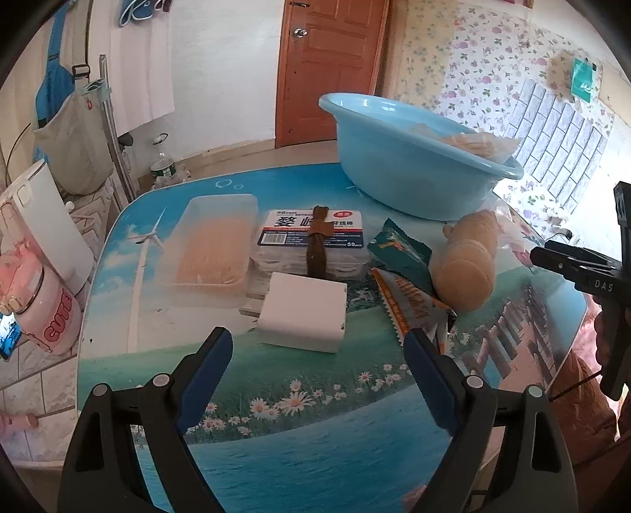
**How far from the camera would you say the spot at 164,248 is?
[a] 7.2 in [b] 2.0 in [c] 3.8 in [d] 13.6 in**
[a]

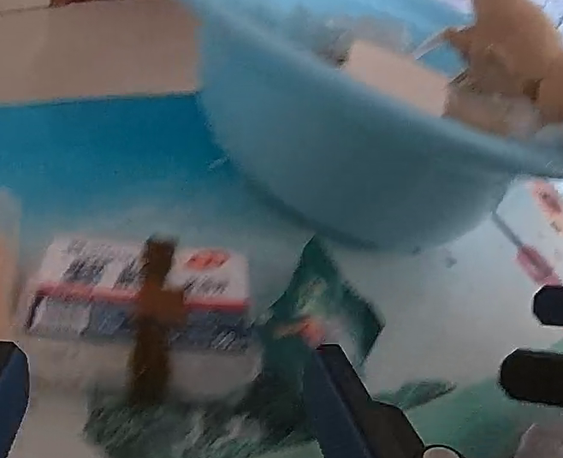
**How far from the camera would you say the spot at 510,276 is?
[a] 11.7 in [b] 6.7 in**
[a]

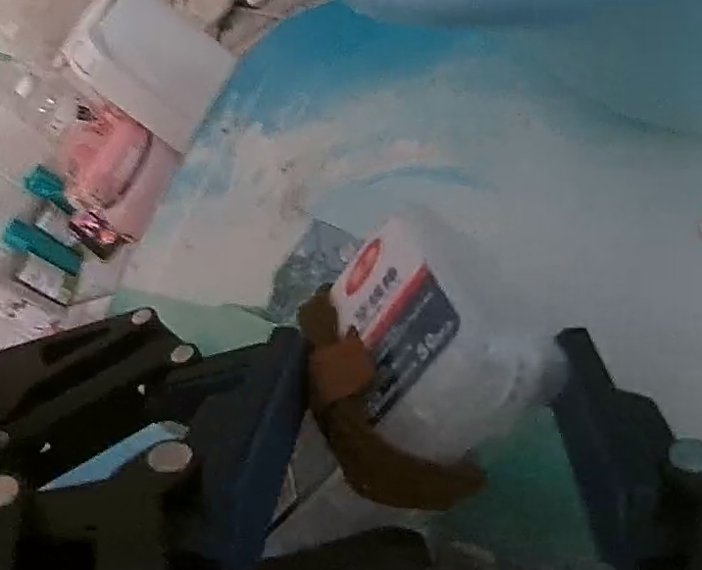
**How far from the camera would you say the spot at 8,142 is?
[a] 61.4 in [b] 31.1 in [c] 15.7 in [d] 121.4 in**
[b]

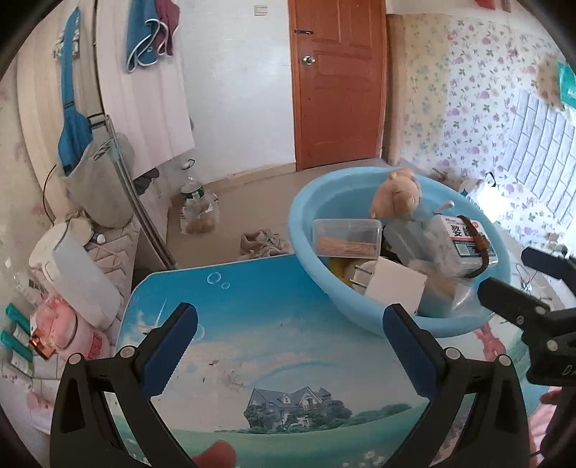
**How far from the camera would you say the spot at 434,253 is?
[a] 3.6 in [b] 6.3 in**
[b]

